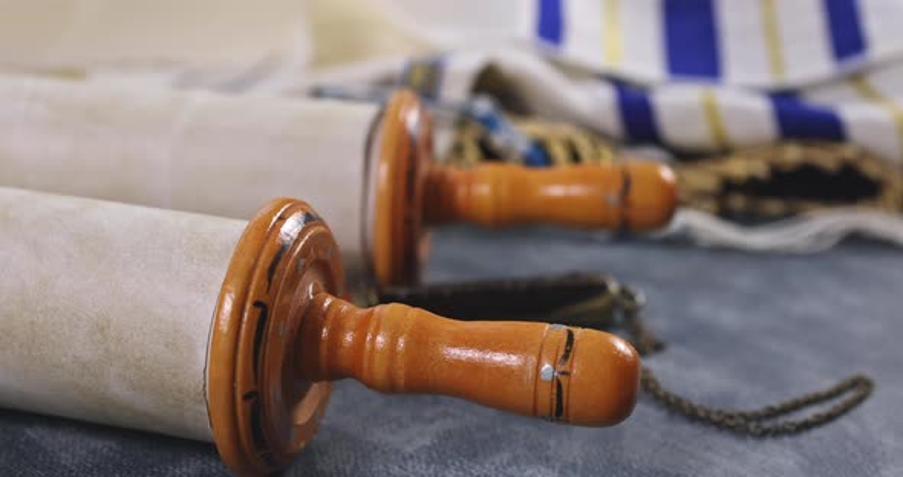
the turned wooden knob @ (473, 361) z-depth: 45 cm
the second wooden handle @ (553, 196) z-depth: 60 cm
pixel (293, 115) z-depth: 59 cm
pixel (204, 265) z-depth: 45 cm
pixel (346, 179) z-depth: 57 cm
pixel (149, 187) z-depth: 57 cm
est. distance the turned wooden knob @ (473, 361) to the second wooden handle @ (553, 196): 16 cm
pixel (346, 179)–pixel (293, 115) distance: 4 cm
